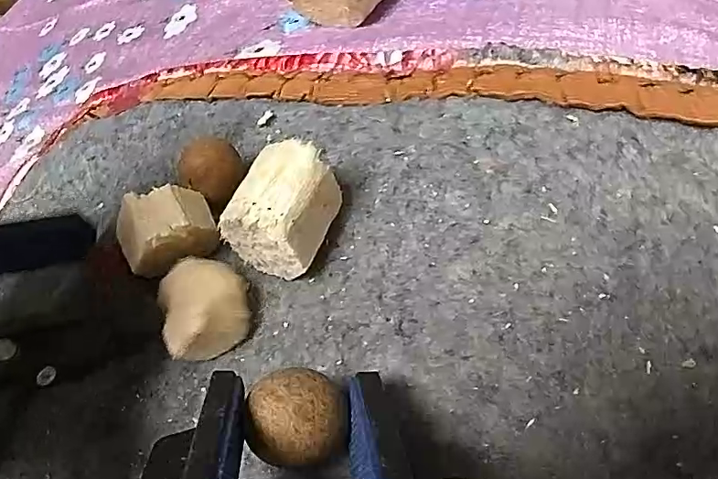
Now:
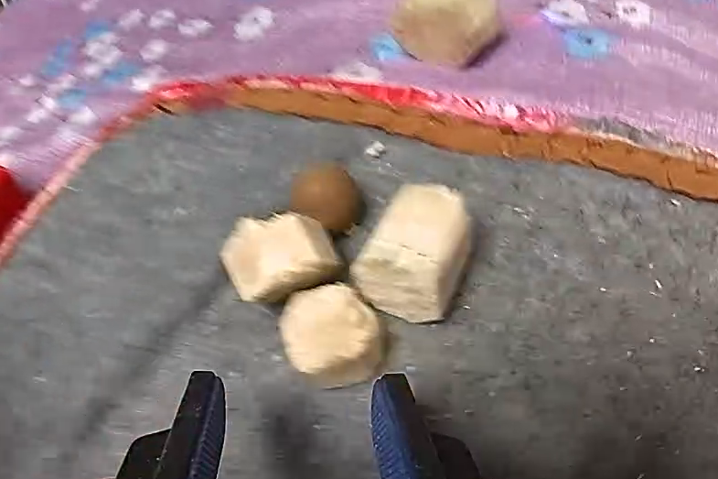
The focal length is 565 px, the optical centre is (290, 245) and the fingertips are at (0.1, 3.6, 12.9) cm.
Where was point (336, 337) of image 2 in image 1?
[208, 299]
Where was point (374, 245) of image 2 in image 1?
[233, 207]
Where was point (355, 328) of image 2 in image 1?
[226, 289]
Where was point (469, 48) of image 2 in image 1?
[362, 4]
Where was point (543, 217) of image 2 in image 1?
[424, 156]
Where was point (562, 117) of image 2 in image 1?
[446, 53]
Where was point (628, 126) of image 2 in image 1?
[518, 48]
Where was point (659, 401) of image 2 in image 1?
[554, 336]
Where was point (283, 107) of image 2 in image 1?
[186, 94]
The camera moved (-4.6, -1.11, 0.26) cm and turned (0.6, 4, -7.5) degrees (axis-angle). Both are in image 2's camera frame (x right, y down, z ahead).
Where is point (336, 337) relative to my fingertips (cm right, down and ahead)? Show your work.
Same point in image 1: (208, 299)
Lens distortion: small
Corrected for the turn = (208, 299) rotated by (-0.6, -4, 7.5) degrees = (160, 292)
Disparity in x = 160 − 336 = -176 px
Pixels from centre = 160 − 290 = -130 px
Depth = (focal length × move right − pixels from centre × move ahead) / disparity = (565 × (-4.6) − (-130) × 0.26) / (-176) = (-2599 − (-33.8)) / (-176) = -2565.2 / (-176) = 14.6 cm
Right of the camera = (x − centre x) × depth / focal length = (336 − 290) × 14.6 / 565 = 1.2 cm
Down from the camera = (y − centre y) × depth / focal length = (337 − 245) × 14.6 / 565 = 2.4 cm
From the fingertips = (right, down, depth) − fingertips = (1.2, 2.4, 14.6) − (0.1, 3.6, 12.9) = (1.1, -1.2, 1.7) cm
Would closing now pinch that exact spot? no
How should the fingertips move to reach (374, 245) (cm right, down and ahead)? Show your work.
Same point in image 1: (233, 207)
Lens distortion: small
Corrected for the turn = (233, 207) rotated by (-0.6, -4, 7.5) degrees = (198, 203)
Disparity in x = 198 − 374 = -176 px
Pixels from centre = 198 − 290 = -92 px
Depth = (focal length × move right − pixels from centre × move ahead) / disparity = (565 × (-4.6) − (-92) × 0.26) / (-176) = (-2599 − (-23.92)) / (-176) = -2575.08 / (-176) = 14.6 cm
Right of the camera = (x − centre x) × depth / focal length = (374 − 290) × 14.6 / 565 = 2.2 cm
Down from the camera = (y − centre y) × depth / focal length = (245 − 245) × 14.6 / 565 = 0.0 cm
From the fingertips = (right, down, depth) − fingertips = (2.2, 0.0, 14.6) − (0.1, 3.6, 12.9) = (2.1, -3.6, 1.7) cm
Would closing now pinch that exact spot? no
